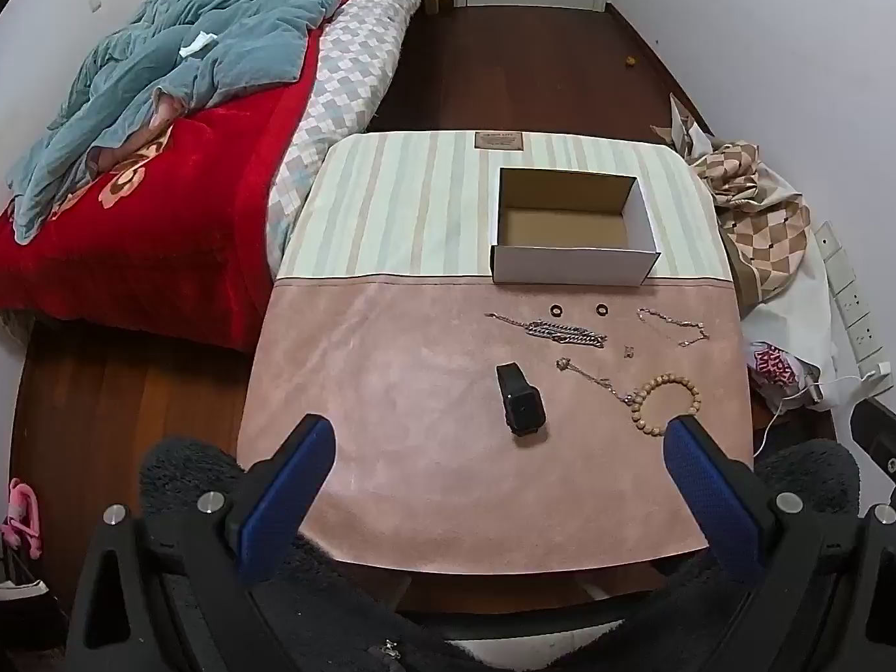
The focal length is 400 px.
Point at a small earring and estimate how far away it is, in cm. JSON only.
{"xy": [628, 353], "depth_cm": 42.0}
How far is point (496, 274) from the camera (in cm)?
45.0
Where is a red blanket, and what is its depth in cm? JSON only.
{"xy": [168, 223], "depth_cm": 45.8}
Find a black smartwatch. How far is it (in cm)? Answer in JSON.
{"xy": [522, 407], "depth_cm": 34.7}
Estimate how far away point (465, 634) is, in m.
0.29
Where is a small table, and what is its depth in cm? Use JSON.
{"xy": [416, 445], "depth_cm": 37.1}
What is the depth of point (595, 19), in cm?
192.6
